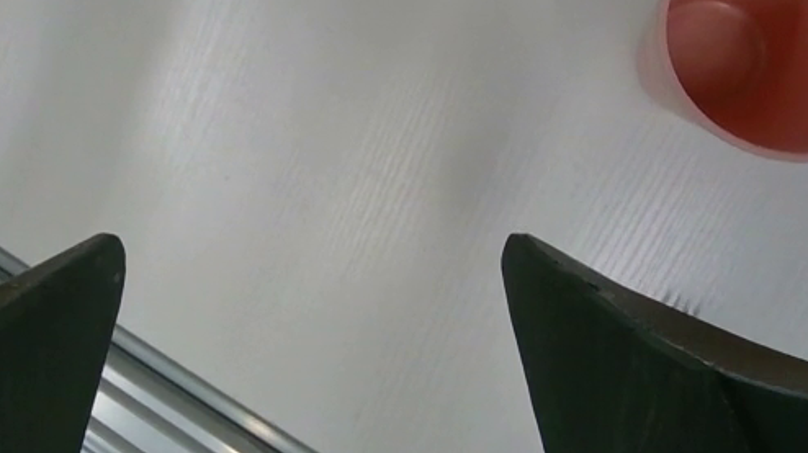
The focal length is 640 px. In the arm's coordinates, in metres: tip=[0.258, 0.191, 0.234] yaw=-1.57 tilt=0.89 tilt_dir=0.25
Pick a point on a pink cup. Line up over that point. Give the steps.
Pink cup: at (769, 26)
Spot straight below the gripper: (428, 184)
Gap right in the image: about 0.163 m
Gap up in the image: about 0.080 m
Image right, in the arm's axes = (cos(yaw), sin(yaw)) = (cos(-1.57), sin(-1.57)) = (0.001, -1.000)
Image up, in the arm's axes = (-sin(yaw), cos(yaw)) = (1.000, 0.001)
Move = gap right * image right + gap up * image up = 0.163 * (0.001, -1.000) + 0.080 * (1.000, 0.001) = (0.080, -0.163) m
Target = tip + move = (0.258, 0.191) + (0.080, -0.163) = (0.338, 0.028) m
Length of the move = sqrt(0.080^2 + (-0.163)^2) = 0.182 m
Lined up before the move (within 0.02 m)? 0.182 >= 0.02, so no
